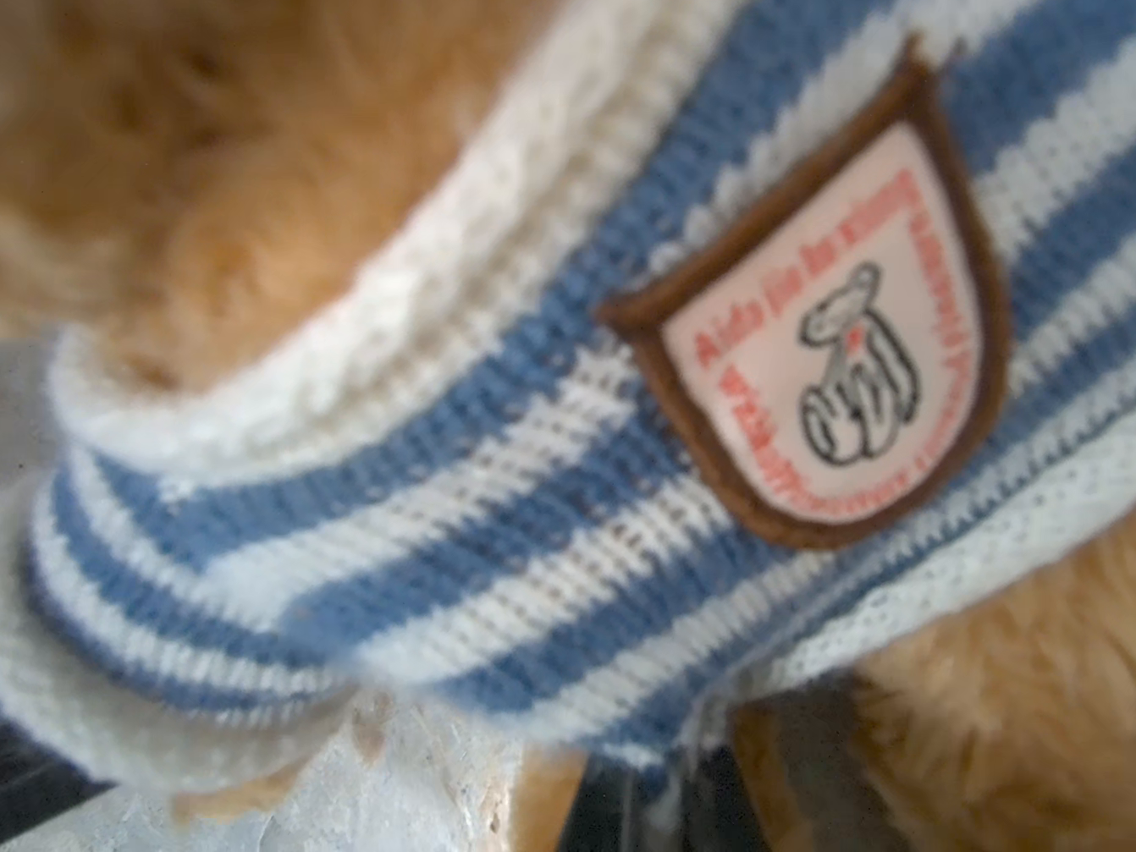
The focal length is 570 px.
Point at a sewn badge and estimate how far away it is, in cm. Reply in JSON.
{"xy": [821, 342], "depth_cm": 5.4}
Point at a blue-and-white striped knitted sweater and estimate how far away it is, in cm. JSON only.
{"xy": [426, 511], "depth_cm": 5.3}
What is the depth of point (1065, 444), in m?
0.065
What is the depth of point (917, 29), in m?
0.049
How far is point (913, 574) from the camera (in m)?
0.068
